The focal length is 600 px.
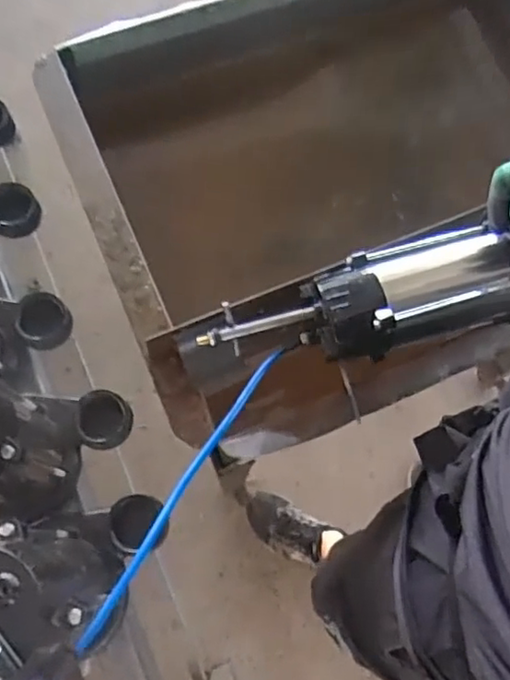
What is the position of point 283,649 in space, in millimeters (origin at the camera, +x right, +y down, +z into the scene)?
(68, 686, 1322)

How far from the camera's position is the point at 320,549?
47.11 inches

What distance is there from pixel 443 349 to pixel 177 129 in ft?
1.973

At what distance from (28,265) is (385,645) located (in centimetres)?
127.3

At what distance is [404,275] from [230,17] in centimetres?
48.2

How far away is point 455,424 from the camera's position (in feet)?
1.700

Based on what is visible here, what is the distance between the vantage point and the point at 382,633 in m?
0.557

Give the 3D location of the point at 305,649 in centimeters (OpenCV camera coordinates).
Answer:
(11.6, 69.1, 133.1)

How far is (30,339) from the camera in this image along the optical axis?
62.1cm

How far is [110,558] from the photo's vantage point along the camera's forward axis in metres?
0.554

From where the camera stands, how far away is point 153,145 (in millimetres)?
997

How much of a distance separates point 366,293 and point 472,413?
0.153 m

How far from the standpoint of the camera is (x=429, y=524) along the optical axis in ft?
1.688

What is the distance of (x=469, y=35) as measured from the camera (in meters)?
1.007

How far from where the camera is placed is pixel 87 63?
0.820m

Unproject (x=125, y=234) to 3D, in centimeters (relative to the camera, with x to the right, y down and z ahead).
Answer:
(-15.0, -12.3, 70.7)

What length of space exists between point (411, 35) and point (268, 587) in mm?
1145
